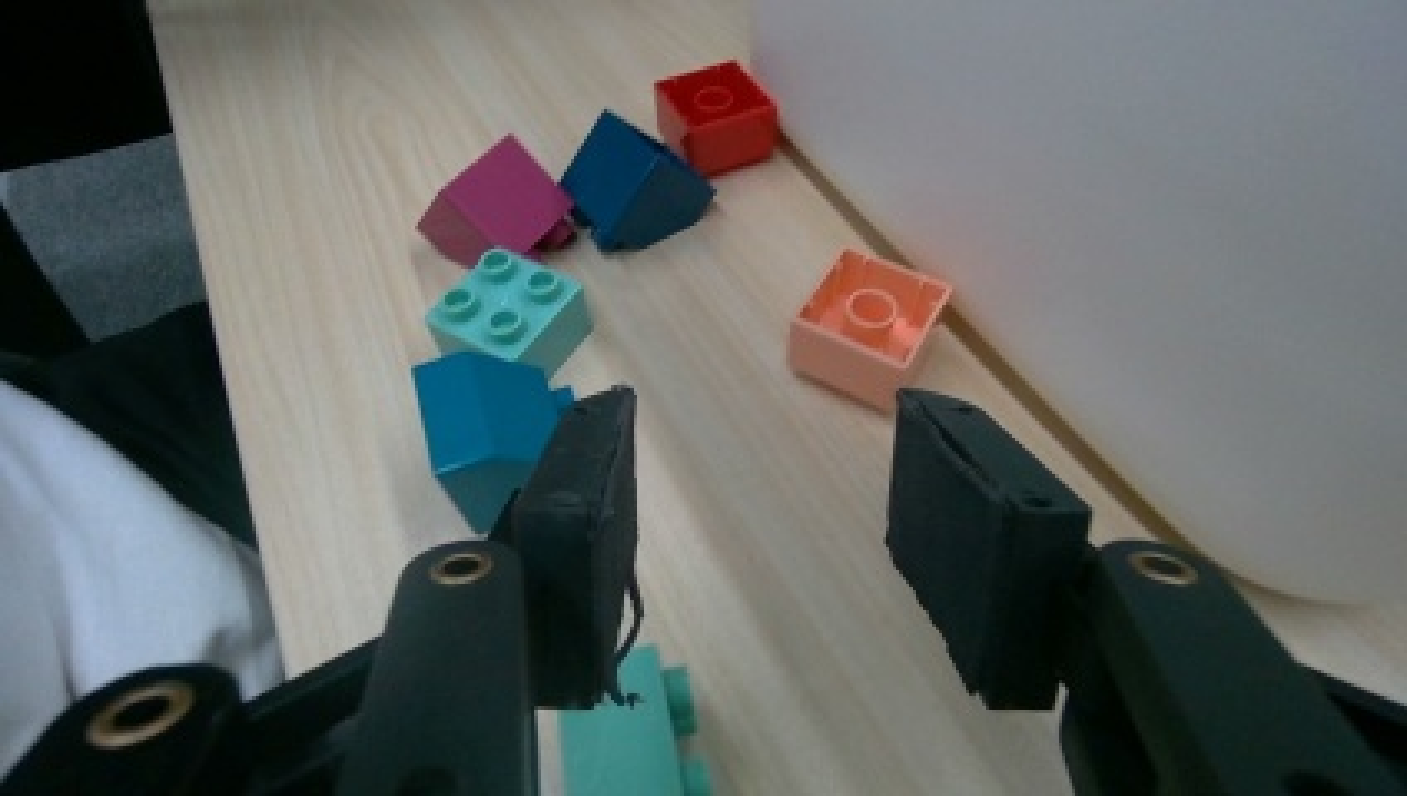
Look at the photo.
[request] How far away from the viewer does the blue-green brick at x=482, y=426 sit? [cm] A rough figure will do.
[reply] About 16 cm
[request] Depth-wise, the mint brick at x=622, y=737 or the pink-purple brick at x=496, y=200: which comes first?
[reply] The mint brick
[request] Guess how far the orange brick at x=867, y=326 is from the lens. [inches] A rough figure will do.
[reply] About 7 in
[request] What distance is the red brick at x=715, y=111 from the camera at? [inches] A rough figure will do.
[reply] About 9 in
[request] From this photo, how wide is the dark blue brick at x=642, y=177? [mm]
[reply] About 40 mm
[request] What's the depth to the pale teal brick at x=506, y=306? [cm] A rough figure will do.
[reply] About 19 cm
